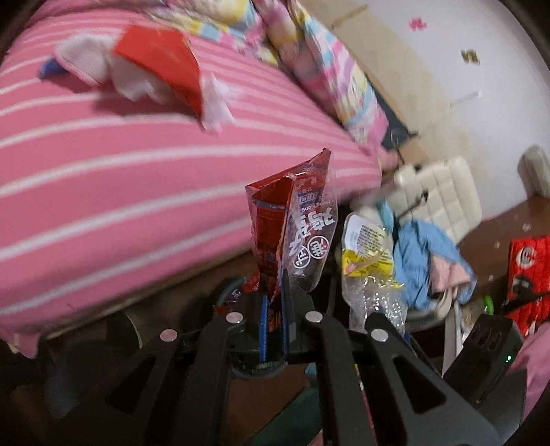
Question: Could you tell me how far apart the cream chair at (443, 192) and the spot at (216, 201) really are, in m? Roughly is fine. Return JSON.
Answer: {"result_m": 1.20}

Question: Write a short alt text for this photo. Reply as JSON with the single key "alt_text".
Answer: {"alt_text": "A robot gripper holding a red wrapper beside a bed with a pink striped cover"}

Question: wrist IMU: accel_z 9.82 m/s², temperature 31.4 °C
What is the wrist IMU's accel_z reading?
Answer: 9.82 m/s²

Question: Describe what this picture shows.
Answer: A black gripper holds a crumpled red wrapper in a bedroom, next to a bed with a pink and white striped cover and a cream chair with clothes on it.

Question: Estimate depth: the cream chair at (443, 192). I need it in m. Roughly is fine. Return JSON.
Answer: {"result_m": 0.89}

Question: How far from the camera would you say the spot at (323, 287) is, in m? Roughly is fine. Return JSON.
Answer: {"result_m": 1.06}

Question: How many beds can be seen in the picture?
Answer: One bed

